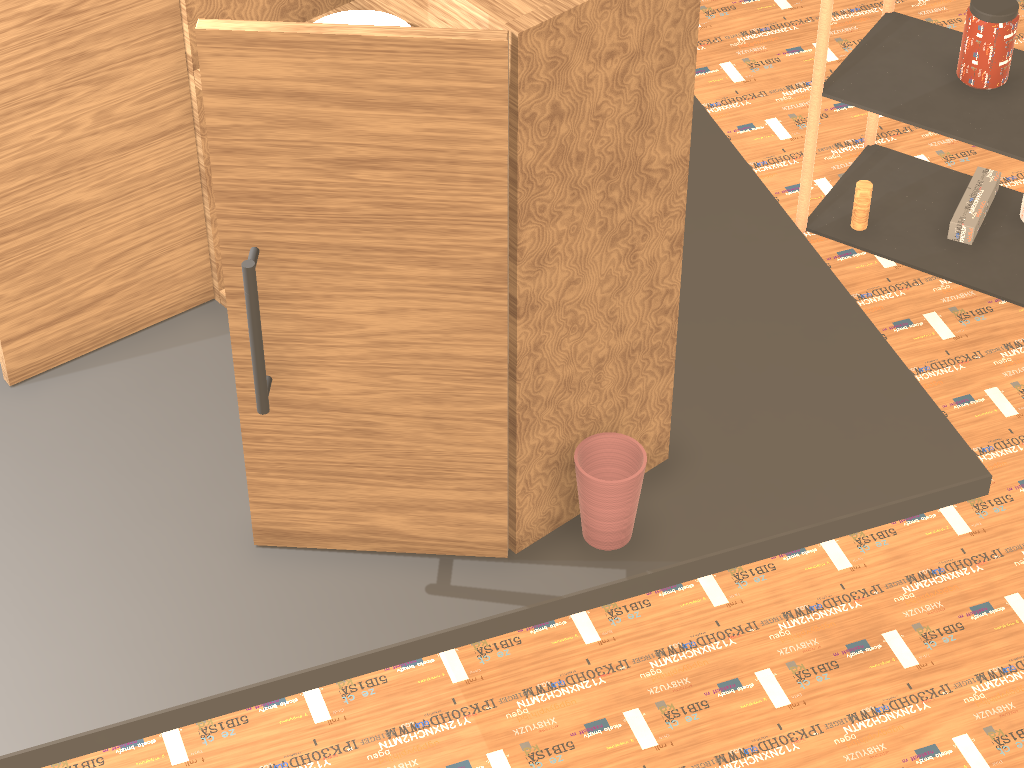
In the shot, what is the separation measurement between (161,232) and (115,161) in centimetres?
11.2

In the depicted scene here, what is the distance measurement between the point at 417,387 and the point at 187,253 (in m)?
0.462

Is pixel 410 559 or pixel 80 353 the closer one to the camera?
pixel 410 559

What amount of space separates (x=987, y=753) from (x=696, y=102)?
0.971m

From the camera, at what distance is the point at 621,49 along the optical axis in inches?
67.68

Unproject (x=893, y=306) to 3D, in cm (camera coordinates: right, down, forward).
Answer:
(63.2, -12.8, 353.8)

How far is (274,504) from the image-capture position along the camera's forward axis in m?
1.975

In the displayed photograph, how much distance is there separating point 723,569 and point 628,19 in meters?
0.579

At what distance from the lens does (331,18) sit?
208.7 centimetres

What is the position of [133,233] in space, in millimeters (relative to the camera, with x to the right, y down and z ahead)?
(-383, -152, 2164)

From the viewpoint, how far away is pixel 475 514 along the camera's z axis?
1.966 meters

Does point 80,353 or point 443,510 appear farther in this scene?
point 80,353

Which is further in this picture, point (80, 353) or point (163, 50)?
point (80, 353)

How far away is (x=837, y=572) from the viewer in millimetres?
3093

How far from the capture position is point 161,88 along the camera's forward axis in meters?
2.082

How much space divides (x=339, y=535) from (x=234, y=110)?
1.576 ft

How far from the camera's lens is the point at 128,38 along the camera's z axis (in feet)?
6.643

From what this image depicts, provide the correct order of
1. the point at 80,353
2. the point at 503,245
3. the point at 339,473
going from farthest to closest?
the point at 80,353, the point at 339,473, the point at 503,245

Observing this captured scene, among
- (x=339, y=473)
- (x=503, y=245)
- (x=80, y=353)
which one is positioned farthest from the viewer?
(x=80, y=353)

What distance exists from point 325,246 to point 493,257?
139mm

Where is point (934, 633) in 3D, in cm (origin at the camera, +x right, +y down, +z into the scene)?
(59.5, 35.1, 300.6)

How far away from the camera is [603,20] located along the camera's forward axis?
1685 millimetres

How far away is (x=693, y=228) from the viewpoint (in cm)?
237.9
